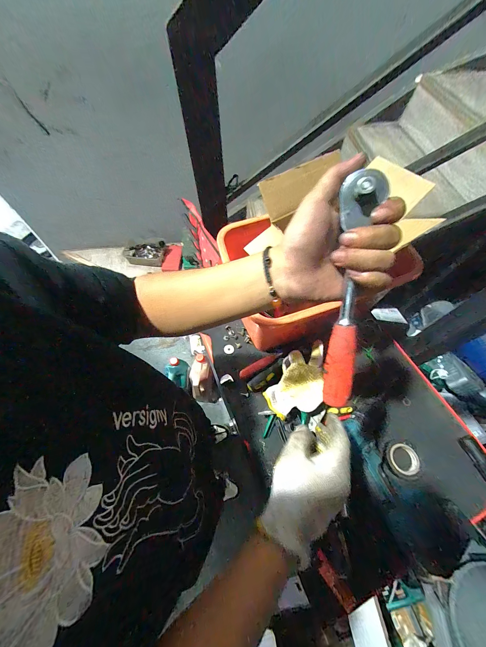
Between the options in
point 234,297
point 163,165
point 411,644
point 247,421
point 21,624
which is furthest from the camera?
point 411,644

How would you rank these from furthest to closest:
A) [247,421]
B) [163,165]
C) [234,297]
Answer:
[163,165], [247,421], [234,297]

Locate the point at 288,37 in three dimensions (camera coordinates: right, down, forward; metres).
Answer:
(0.092, -0.571, 0.469)

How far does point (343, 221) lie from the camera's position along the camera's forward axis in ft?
0.726

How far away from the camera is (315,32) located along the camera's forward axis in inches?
19.79

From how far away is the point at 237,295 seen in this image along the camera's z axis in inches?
10.59

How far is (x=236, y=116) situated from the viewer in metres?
0.553

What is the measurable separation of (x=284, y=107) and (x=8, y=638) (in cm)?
95.6

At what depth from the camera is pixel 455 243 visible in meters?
0.931

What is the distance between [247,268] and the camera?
0.261m

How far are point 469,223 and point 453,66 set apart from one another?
2.451 ft

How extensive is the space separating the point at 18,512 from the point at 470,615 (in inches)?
65.04

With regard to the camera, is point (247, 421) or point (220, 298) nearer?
point (220, 298)

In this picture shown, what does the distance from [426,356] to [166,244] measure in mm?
1796

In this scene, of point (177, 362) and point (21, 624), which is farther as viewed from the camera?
point (177, 362)

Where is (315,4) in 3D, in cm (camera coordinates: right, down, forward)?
(13.2, -58.0, 42.7)

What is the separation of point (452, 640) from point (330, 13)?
2.029 meters

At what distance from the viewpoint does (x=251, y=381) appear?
560mm

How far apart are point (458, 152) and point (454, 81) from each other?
32.21 inches

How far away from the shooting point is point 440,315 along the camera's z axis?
124.1cm

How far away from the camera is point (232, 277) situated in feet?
0.894

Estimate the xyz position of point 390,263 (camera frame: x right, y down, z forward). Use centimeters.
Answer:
(13.0, -5.3, 20.7)

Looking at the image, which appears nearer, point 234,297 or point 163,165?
point 234,297
